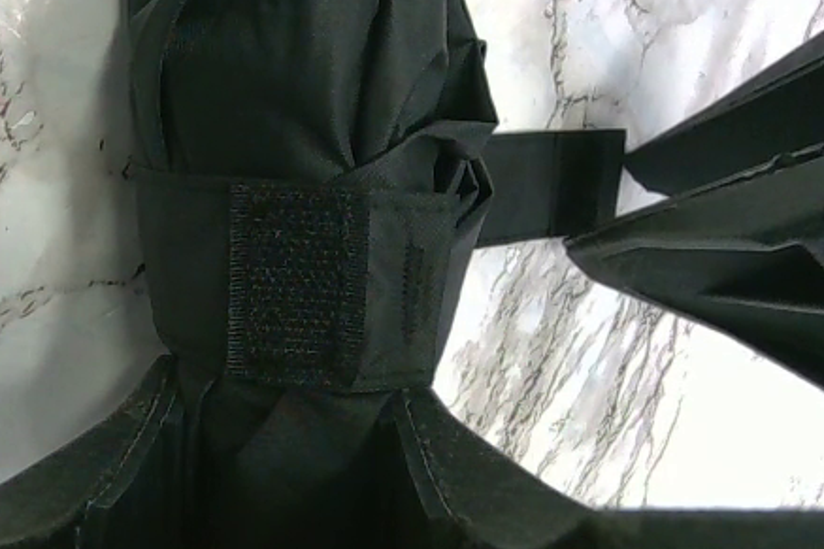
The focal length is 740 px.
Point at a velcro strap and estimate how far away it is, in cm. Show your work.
Location: (283, 282)
Edges: (148, 272), (441, 297)
Size in the image = √((441 − 148)² + (297 − 272)²) = 294 px
Real size ≈ 4.9 cm
Depth = focal length × real size / size in the image = 740 × 4.9 / 294 = 12.3 cm
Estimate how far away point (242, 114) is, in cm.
11.0
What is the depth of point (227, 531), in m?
0.113
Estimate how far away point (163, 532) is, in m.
0.105
